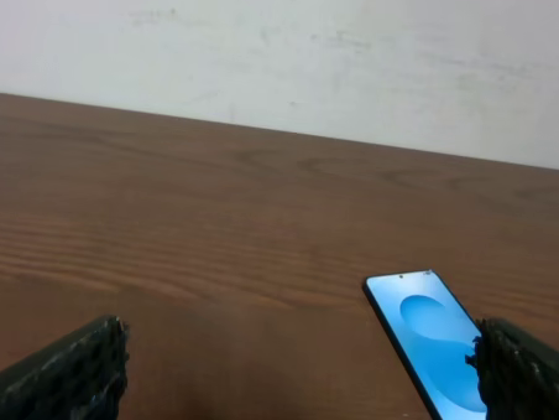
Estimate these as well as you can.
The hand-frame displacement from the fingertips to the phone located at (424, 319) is 0.100 m right, 0.156 m down and 0.175 m forward.
